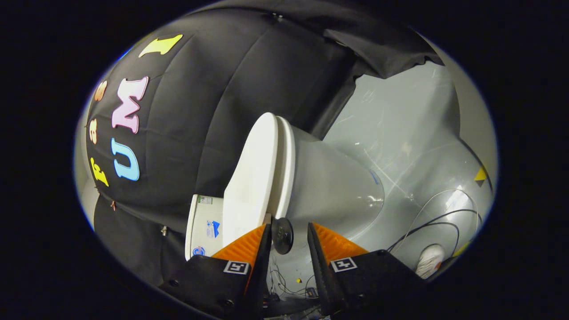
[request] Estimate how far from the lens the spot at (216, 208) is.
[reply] 54.3 centimeters
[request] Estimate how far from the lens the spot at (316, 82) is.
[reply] 76.9 centimeters
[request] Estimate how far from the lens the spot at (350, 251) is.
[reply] 8.3 centimeters
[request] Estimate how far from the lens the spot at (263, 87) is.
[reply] 66.0 centimeters
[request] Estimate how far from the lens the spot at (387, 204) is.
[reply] 44.2 centimeters
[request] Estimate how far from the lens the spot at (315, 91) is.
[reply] 80.8 centimeters
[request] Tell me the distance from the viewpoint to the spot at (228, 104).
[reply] 63.4 centimeters
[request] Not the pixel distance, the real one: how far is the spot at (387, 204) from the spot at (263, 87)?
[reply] 86.4 centimeters
